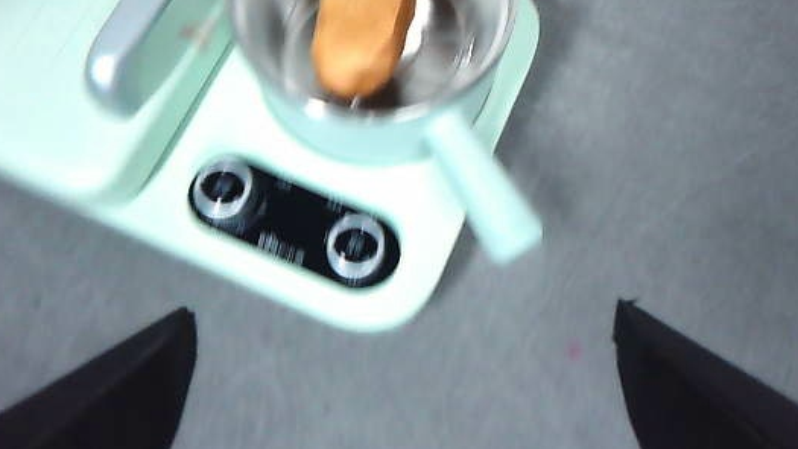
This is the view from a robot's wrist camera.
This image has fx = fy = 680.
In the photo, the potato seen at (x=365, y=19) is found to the left of the gripper.
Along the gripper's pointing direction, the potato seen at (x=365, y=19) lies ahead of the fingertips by 10.3 in.
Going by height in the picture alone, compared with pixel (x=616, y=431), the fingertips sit higher.
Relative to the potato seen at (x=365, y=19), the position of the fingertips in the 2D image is lower.
